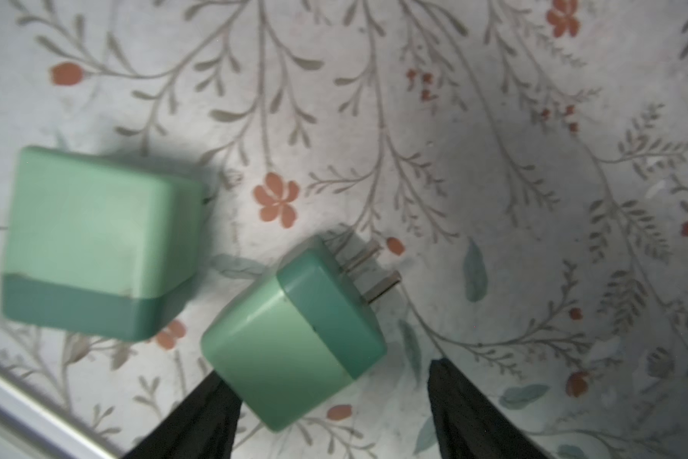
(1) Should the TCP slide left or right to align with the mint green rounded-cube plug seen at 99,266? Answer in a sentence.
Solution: To reach the mint green rounded-cube plug seen at 99,266, the hand has to go left.
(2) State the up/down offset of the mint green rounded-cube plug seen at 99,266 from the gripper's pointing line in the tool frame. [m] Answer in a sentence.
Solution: For the arm to point straight at the mint green rounded-cube plug seen at 99,266, its up/down shift in the gripper's own frame is 0.048 m up.
